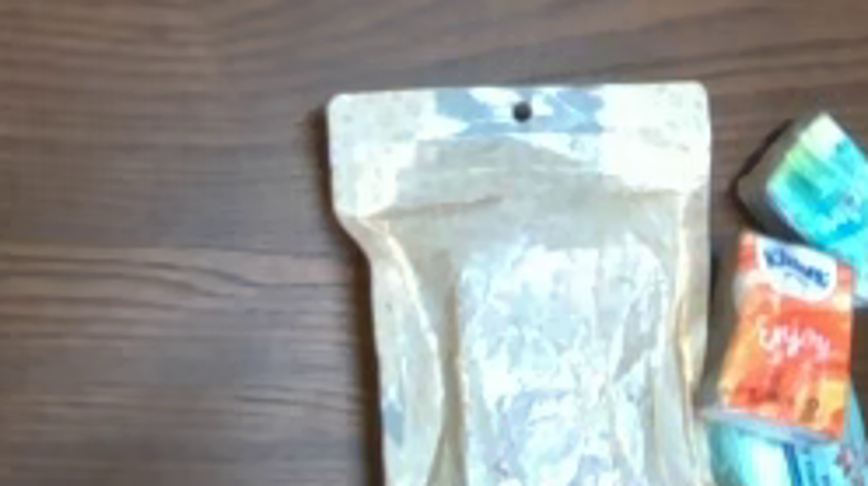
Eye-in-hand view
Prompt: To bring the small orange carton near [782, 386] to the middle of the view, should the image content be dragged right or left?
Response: left

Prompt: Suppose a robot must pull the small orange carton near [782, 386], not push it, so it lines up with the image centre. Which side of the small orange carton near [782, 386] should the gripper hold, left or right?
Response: left

